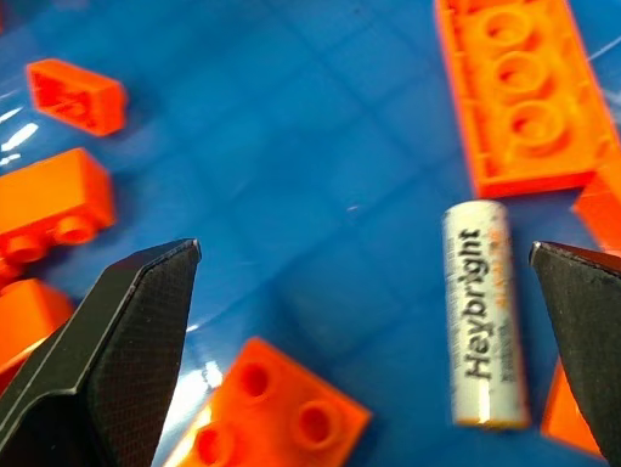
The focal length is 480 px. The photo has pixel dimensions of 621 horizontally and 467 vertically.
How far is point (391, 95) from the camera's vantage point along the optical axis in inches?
5.40

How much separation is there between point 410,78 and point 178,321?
0.096 m

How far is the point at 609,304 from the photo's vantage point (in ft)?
0.255

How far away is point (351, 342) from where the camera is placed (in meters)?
0.111

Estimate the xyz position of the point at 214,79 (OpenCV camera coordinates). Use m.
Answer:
(-0.031, -0.049, 0.152)

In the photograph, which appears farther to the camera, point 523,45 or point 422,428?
point 523,45

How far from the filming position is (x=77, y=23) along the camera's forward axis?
0.177m

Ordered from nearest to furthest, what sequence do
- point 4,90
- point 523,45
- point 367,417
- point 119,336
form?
point 119,336 < point 367,417 < point 523,45 < point 4,90

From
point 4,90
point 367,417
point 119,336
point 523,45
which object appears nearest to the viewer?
point 119,336

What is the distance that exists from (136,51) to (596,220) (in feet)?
0.489

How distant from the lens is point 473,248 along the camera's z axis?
4.32 inches

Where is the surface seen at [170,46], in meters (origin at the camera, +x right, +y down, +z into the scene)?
(-0.048, -0.064, 0.161)

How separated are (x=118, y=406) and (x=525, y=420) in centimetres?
7.9

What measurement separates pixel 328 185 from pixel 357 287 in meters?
0.030

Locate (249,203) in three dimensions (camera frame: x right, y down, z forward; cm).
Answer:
(-1.6, -0.8, 13.0)

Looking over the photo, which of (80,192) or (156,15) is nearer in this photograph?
(80,192)

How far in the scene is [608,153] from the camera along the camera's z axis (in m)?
0.113

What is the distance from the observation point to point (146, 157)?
143mm

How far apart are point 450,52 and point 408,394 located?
0.089 m

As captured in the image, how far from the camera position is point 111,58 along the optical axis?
16.4cm

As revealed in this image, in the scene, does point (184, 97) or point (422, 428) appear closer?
point (422, 428)

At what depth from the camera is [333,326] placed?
11.3 centimetres
